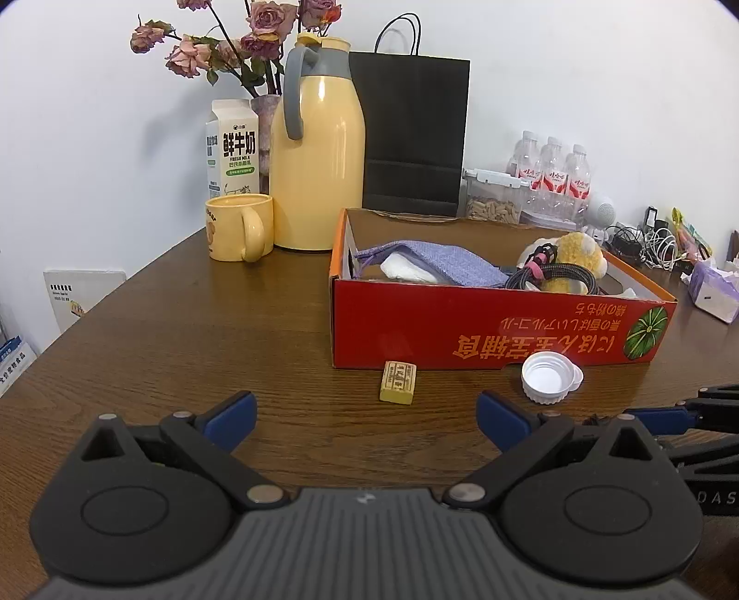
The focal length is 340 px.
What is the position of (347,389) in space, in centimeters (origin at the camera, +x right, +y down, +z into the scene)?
(-1.4, 5.5, 22.9)

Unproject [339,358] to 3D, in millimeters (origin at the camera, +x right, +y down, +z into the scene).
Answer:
(-20, 35, 242)

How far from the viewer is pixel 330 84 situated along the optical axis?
0.388 meters

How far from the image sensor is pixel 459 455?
0.595ft

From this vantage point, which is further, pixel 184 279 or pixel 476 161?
pixel 476 161

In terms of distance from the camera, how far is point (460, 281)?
266mm

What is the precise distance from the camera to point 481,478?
64 mm

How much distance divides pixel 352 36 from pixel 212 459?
2.417ft

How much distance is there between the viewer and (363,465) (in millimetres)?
173

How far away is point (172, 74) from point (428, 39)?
1.840ft

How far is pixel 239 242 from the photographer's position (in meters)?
0.414

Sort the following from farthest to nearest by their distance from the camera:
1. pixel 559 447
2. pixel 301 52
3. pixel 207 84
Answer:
pixel 207 84
pixel 301 52
pixel 559 447

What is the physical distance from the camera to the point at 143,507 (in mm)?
46

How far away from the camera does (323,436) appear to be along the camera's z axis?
0.191 metres

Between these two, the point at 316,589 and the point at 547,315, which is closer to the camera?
the point at 316,589

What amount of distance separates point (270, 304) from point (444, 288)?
0.185 meters

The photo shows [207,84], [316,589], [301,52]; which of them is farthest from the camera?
[207,84]

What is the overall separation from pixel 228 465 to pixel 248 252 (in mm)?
357

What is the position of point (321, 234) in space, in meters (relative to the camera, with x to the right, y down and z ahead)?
(-0.063, -0.102, 0.463)

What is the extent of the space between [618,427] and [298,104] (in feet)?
1.402

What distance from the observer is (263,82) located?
48.2cm

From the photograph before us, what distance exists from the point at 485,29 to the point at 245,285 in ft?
2.225

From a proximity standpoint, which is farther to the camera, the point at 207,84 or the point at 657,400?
the point at 207,84
